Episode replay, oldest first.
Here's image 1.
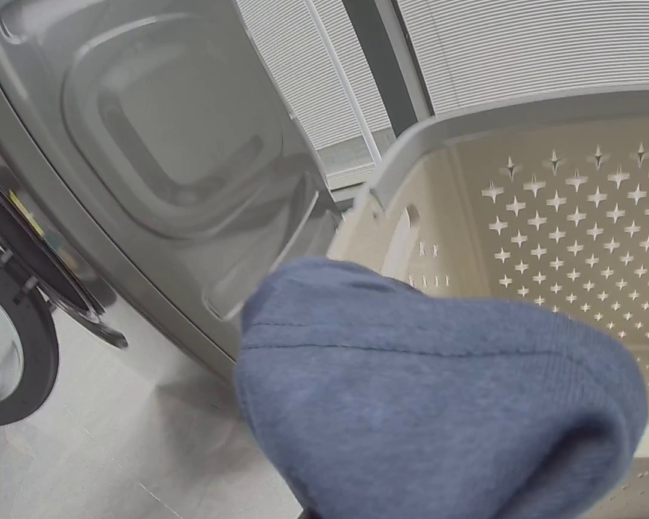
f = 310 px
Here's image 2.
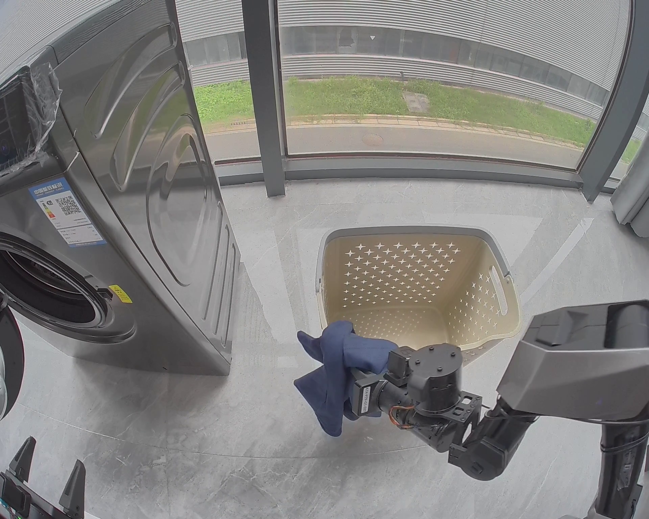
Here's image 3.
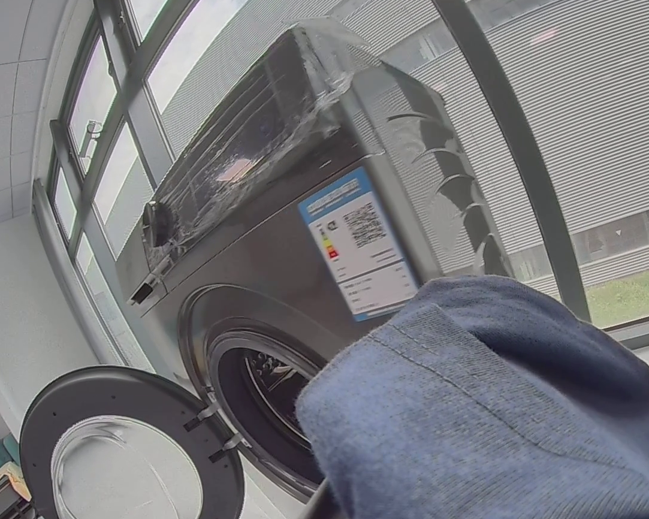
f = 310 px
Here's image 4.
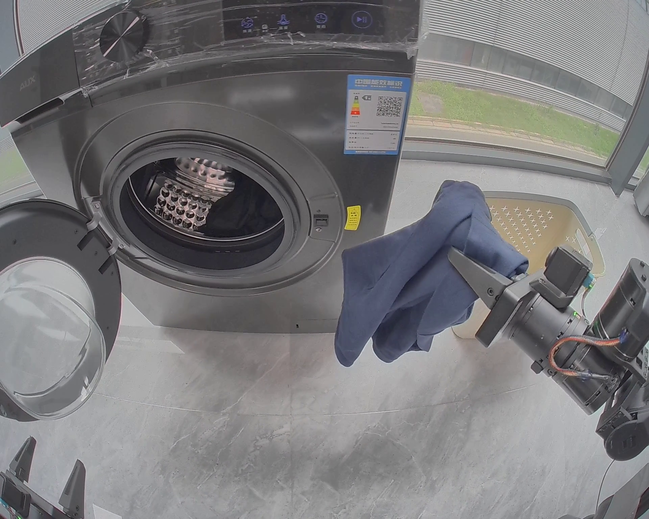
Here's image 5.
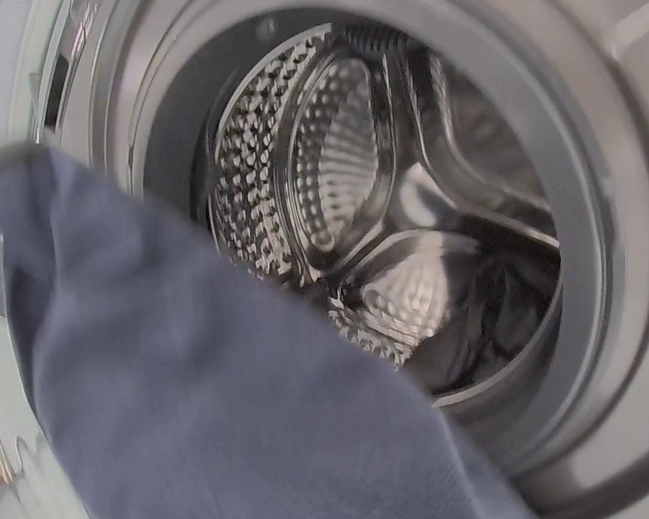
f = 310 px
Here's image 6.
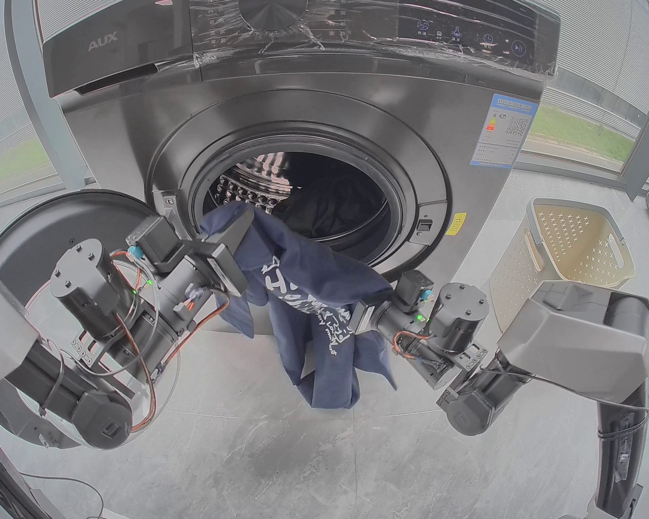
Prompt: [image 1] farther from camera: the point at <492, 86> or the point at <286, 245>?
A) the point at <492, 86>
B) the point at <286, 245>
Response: A)

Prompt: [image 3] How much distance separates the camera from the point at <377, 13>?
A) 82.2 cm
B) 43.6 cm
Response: A)

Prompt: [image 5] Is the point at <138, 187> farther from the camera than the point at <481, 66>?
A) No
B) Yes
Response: B)

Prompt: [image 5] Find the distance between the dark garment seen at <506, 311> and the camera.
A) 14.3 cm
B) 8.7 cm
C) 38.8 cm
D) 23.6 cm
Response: D)

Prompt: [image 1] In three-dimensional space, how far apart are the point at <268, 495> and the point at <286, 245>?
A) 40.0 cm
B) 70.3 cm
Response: A)

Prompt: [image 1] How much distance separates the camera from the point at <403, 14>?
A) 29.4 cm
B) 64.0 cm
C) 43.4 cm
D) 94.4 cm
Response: B)

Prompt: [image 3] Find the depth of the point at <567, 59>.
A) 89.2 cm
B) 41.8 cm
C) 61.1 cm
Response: C)

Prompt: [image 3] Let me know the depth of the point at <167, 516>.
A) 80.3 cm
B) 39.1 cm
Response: B)

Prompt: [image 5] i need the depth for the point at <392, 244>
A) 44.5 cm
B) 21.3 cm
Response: A)

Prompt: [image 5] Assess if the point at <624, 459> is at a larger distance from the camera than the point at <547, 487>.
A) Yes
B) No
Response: B)

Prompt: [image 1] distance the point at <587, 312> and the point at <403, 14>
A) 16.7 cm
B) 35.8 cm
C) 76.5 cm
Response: C)

